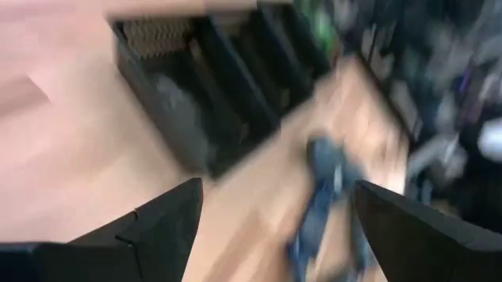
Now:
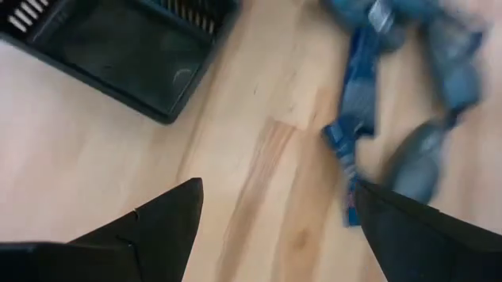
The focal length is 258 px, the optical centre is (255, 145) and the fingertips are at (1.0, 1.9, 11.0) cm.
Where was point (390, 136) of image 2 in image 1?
[321, 269]
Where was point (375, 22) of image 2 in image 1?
[335, 179]
